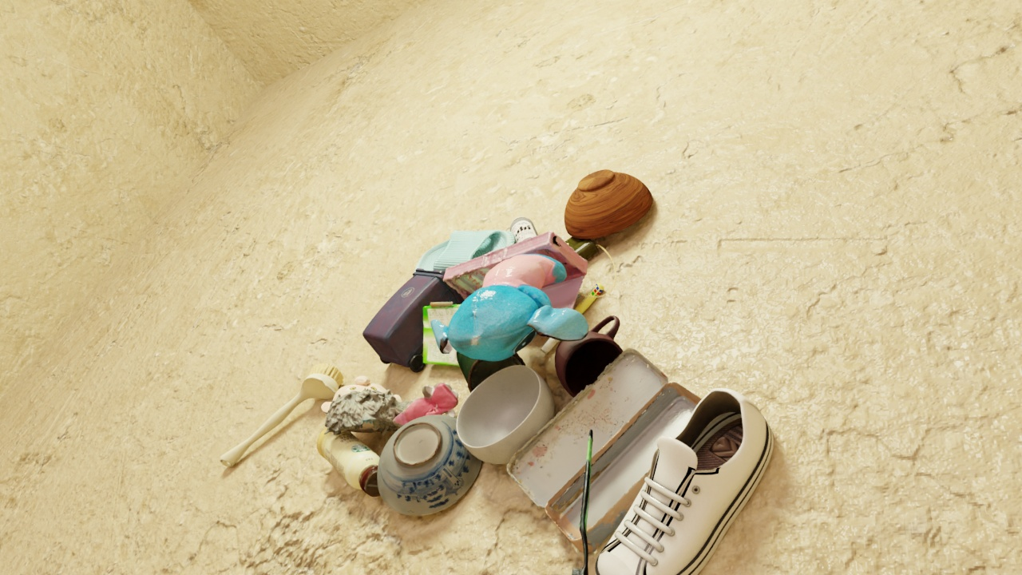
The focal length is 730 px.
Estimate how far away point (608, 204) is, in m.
1.133
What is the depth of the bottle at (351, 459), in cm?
107.3
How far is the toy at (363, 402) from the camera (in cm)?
113.3
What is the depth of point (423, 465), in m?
0.944
